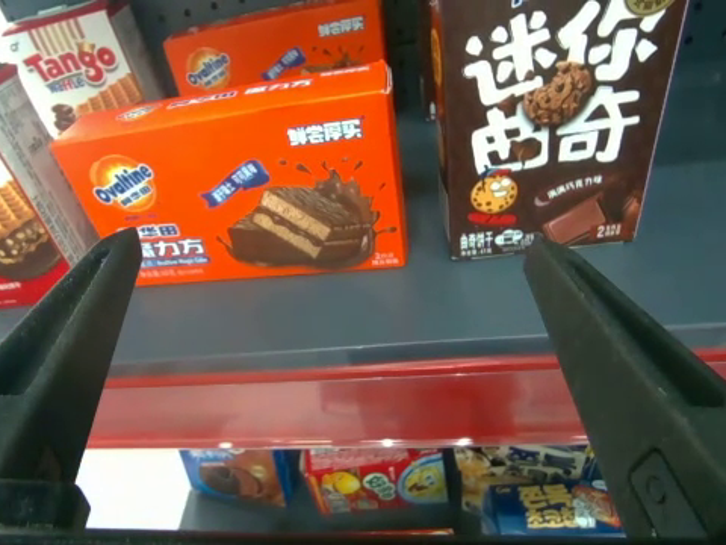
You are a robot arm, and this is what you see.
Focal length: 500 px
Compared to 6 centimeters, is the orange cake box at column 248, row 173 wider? yes
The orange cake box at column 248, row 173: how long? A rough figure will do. 17 centimeters
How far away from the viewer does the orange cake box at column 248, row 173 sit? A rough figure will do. 25 centimeters
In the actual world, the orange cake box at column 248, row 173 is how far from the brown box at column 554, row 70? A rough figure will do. 14 centimeters
